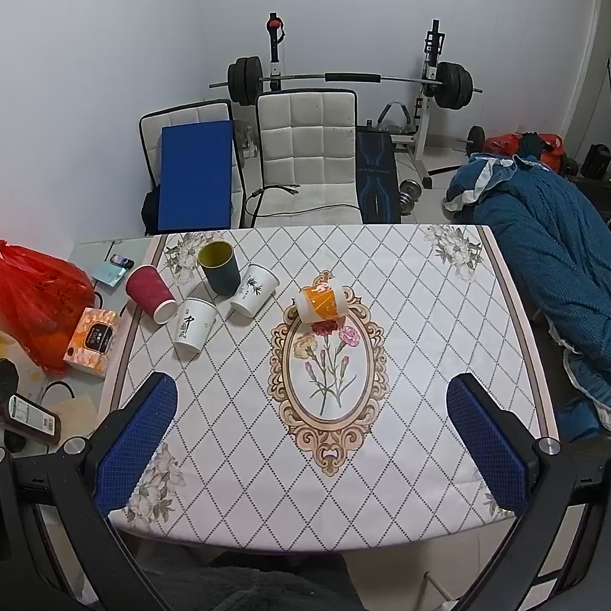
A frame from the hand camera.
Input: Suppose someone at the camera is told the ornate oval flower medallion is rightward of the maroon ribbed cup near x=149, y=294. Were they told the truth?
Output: yes
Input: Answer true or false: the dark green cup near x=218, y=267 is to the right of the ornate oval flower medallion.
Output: false
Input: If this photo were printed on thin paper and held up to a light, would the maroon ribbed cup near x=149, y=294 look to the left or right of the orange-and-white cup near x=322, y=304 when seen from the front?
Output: left
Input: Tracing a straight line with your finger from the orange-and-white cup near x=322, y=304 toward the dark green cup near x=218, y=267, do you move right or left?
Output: left
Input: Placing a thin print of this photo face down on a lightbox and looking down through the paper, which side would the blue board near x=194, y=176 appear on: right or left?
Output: right
